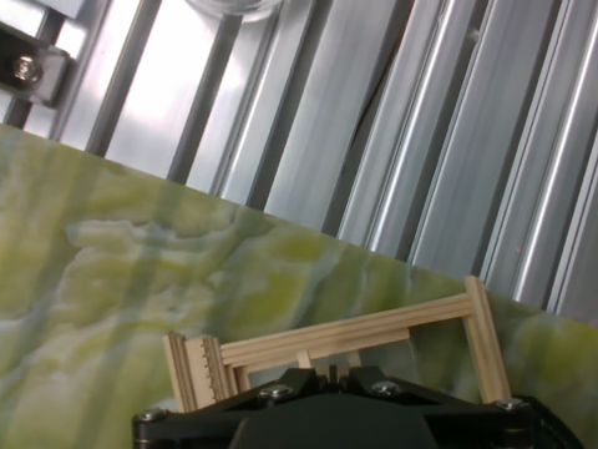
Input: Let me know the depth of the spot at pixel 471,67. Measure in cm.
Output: About 29.0 cm.
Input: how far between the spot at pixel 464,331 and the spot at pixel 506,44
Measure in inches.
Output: About 6.0 in.
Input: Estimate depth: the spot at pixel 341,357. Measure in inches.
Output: About 10.7 in.
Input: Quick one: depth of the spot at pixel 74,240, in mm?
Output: About 278 mm.
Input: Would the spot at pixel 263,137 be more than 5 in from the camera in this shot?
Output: Yes.
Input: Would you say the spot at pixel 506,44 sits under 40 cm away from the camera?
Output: Yes.
